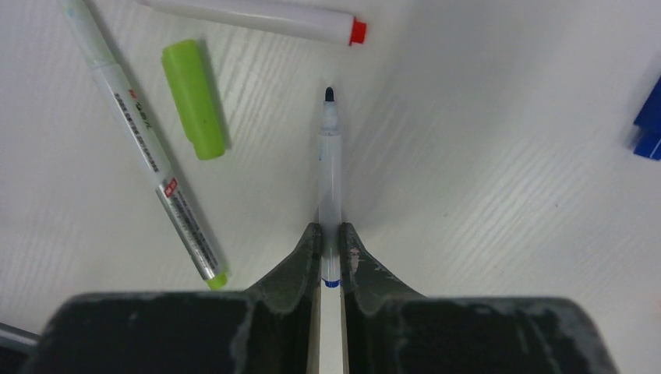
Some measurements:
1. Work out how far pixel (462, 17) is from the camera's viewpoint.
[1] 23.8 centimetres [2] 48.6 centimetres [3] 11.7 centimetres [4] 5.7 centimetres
[3]
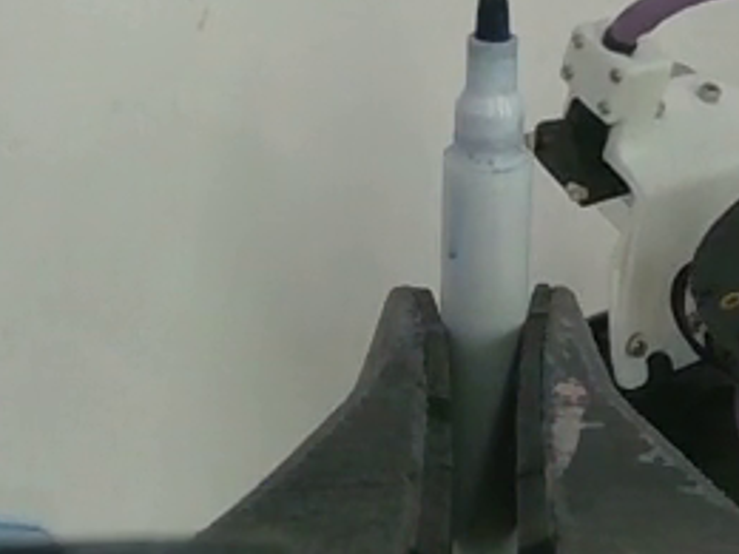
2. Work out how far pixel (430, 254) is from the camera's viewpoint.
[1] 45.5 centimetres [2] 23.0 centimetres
[1]
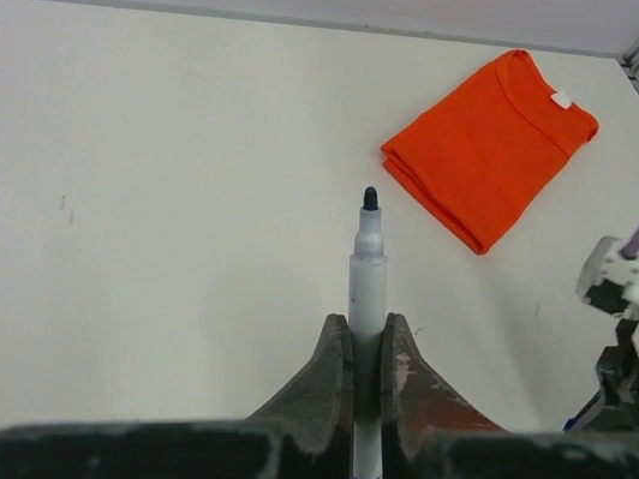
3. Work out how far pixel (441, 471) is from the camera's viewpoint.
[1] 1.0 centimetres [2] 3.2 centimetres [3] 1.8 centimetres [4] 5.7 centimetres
[2]
